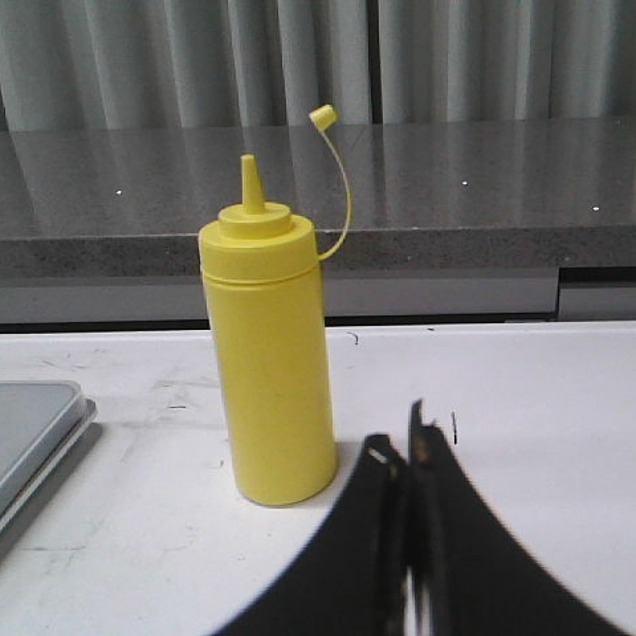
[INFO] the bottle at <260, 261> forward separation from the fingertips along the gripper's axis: 21.3 centimeters
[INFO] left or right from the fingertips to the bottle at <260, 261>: Left
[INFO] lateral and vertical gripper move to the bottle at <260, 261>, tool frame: Left by 7.1 centimeters / down by 2.4 centimeters
